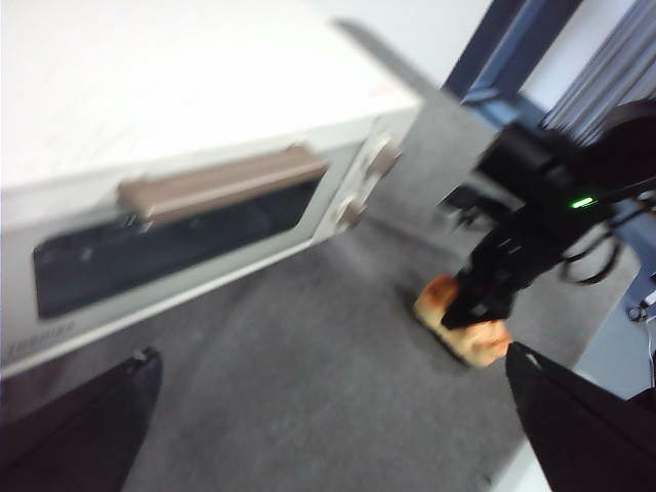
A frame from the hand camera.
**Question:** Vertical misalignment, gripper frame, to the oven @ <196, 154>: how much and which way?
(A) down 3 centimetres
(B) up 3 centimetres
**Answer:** (B) up 3 centimetres

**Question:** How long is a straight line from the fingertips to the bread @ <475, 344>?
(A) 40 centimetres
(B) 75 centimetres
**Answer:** (A) 40 centimetres

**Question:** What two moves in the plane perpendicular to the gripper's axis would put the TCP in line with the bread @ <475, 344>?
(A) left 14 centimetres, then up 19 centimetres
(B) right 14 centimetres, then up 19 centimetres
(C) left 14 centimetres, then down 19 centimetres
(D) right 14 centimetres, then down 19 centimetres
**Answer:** (D) right 14 centimetres, then down 19 centimetres

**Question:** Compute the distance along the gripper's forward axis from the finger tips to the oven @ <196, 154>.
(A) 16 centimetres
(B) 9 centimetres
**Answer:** (A) 16 centimetres

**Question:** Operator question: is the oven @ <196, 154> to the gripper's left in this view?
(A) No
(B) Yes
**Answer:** (B) Yes

